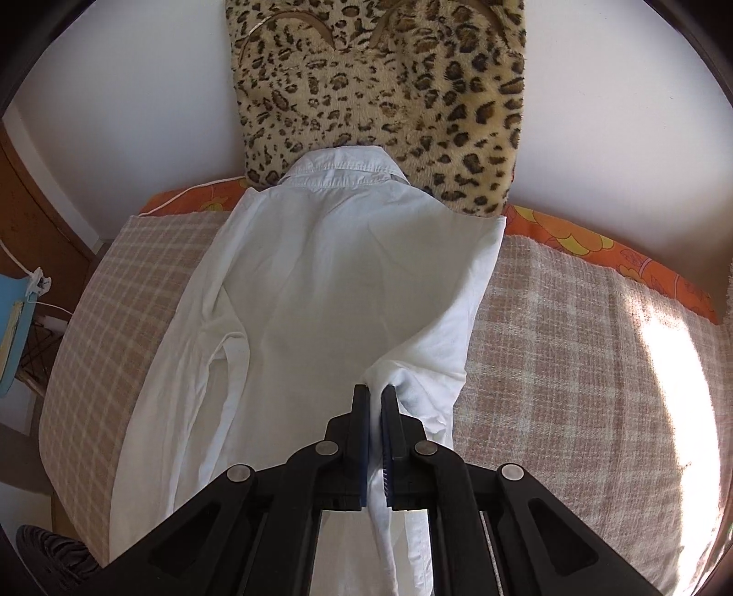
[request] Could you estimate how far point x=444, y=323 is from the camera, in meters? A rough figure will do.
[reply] About 0.16 meters
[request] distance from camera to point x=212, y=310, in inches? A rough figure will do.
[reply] About 10 inches
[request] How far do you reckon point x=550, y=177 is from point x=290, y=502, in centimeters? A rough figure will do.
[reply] About 44 centimeters
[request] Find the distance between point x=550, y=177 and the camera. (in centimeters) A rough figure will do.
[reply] About 30 centimeters
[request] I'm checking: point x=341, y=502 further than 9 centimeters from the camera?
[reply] No
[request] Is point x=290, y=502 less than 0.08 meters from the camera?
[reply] Yes
